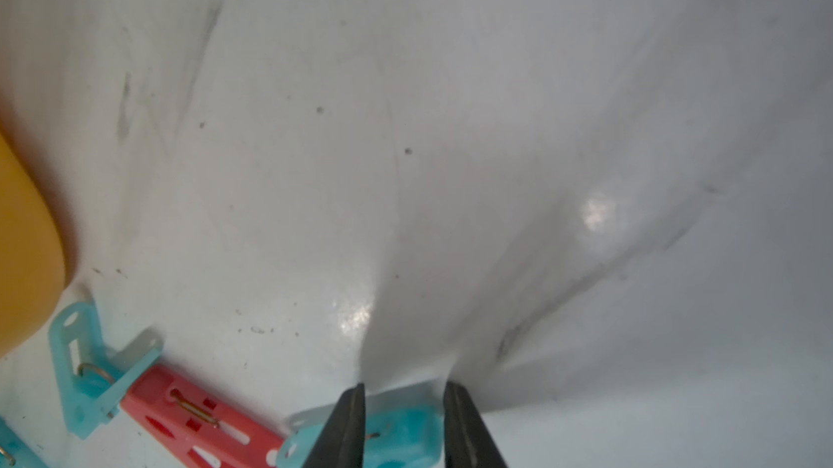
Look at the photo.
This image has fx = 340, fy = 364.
[request] Would the red clothespin at (175, 409) appear on the left or right if this photo were shown unmirrored?
[A] right [B] left
[reply] B
[request] Which edge of the red clothespin at (175, 409), left or right as the camera sees it, should a person grab to hold it at the end nearest the gripper?
[A] left [B] right
[reply] B
